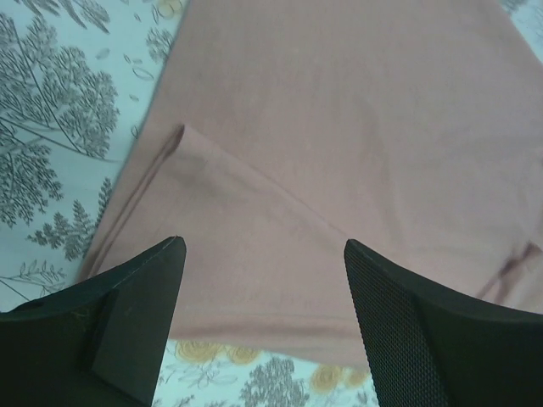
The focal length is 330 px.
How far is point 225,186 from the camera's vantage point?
0.729 feet

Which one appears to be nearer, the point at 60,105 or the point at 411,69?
the point at 60,105

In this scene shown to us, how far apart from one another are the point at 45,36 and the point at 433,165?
0.297m

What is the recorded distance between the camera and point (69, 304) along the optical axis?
7.5cm

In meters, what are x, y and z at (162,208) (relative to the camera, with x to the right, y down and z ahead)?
(-0.064, 0.001, 0.209)

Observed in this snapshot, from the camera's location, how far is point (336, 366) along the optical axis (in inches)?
12.87

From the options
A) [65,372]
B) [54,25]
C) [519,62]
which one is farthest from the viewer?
[519,62]

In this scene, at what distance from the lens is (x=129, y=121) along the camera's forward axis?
187 mm

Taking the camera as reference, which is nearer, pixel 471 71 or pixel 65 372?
pixel 65 372

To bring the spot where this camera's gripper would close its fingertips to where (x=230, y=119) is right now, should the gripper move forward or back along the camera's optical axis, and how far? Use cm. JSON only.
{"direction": "forward", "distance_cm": 6.1}

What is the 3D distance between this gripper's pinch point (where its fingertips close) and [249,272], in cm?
10.7

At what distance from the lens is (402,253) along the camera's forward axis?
31.7cm

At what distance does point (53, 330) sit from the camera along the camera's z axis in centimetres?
6.0

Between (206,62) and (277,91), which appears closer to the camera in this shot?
(206,62)

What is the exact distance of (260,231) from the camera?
24.4 cm

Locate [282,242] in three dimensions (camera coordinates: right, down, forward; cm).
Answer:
(1.3, 2.7, 25.5)

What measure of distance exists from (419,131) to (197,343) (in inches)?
9.80

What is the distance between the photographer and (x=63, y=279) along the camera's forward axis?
19.7 centimetres

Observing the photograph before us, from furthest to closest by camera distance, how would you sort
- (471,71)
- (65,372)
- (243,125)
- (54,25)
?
(471,71)
(243,125)
(54,25)
(65,372)

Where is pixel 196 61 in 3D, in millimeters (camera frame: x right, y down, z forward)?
(-40, -84, 192)

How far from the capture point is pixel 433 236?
12.94 inches

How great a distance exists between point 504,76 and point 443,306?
0.324 meters

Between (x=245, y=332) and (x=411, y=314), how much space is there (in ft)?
0.676

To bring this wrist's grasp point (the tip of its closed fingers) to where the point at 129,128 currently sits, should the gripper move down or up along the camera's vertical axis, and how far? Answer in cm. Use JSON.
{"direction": "up", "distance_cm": 6.2}

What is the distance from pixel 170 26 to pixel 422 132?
0.214 metres

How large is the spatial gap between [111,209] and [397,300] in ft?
0.551

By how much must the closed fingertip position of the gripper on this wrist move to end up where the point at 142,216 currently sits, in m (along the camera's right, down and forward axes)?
(-0.075, -0.012, 0.056)
